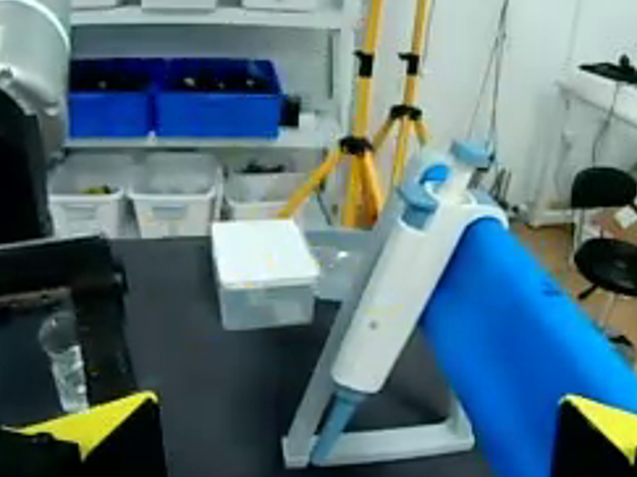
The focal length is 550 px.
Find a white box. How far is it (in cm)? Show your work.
Pixel: (260, 258)
Opposite edges: (217, 278), (319, 268)
Span in pixels = √((319 - 217)² + (278 - 268)²) = 102 px
Actual span ≈ 10.8 cm
Depth = focal length · actual span / span in pixels = 550 · 10.8 / 102 = 58.2 cm
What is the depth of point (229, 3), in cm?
170.0
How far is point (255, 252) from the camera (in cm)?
60.0
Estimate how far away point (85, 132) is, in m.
1.630
